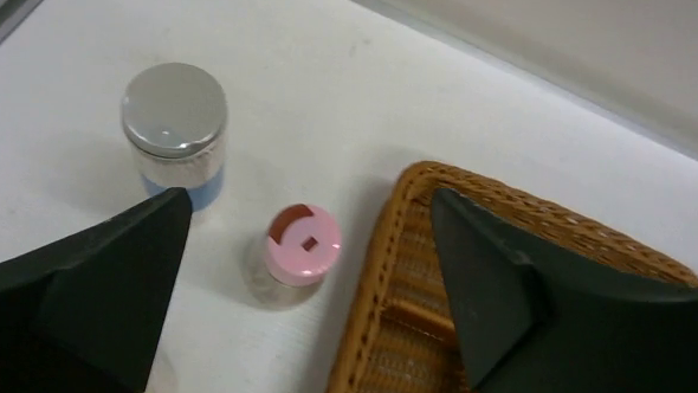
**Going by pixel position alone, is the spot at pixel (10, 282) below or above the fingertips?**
below

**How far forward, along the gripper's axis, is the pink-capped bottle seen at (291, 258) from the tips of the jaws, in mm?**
44 mm

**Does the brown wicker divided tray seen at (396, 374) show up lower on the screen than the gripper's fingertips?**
yes

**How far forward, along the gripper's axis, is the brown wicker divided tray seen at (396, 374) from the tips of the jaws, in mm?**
8 mm

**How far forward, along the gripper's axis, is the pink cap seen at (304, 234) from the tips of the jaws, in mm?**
59 mm

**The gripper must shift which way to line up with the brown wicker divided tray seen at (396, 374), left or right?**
right

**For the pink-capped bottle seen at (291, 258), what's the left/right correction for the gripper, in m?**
left by 0.015 m

